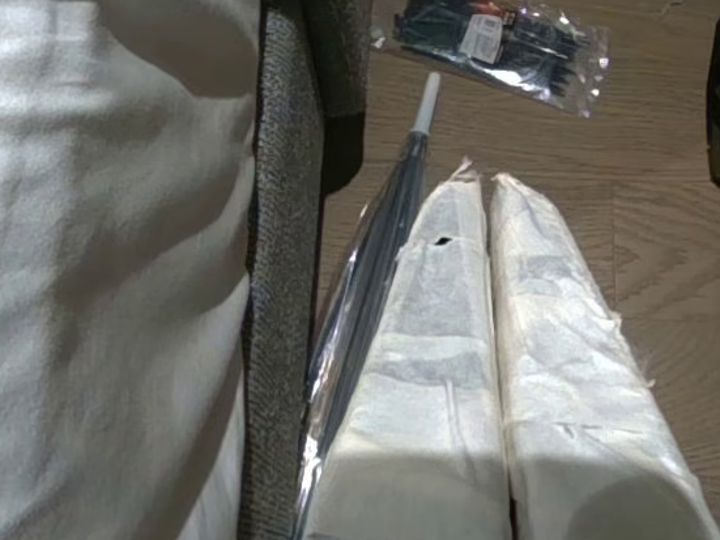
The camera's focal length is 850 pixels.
**how far is the spot at pixel (345, 249) from the spot at pixel (714, 296) in real life
Answer in a sentence.**
A string stretched from the spot at pixel (714, 296) to the spot at pixel (345, 249) would measure 33.8 centimeters.

**what is distance between the spot at pixel (661, 215) and the spot at pixel (711, 266)
Answer in a sentence.**
The distance separating the spot at pixel (661, 215) and the spot at pixel (711, 266) is roughly 6.4 centimeters.

**For the spot at pixel (88, 71) and the spot at pixel (711, 266), which is farther from the camera? Answer in a sentence.**
Comparing the spot at pixel (711, 266) and the spot at pixel (88, 71), the more distant object is the spot at pixel (711, 266).

**For this image, determine the depth of the spot at pixel (362, 242). Answer in a sentence.**
The estimated depth of the spot at pixel (362, 242) from the camera is 77.8 centimeters.

**Could you work out the distance between the spot at pixel (88, 71) and the spot at pixel (362, 242)? Answer in a sentence.**
A string stretched from the spot at pixel (88, 71) to the spot at pixel (362, 242) would measure 54.8 centimeters.

**Is it the case that the spot at pixel (345, 249) lies farther from the camera than the spot at pixel (259, 407)?**
yes

**Estimate the distance from the camera to the spot at pixel (661, 215). Answer in a sentence.**
The spot at pixel (661, 215) sits 77.0 centimeters from the camera.

**I need to know if the spot at pixel (714, 296) is closer than 60 centimeters to the camera.**
no

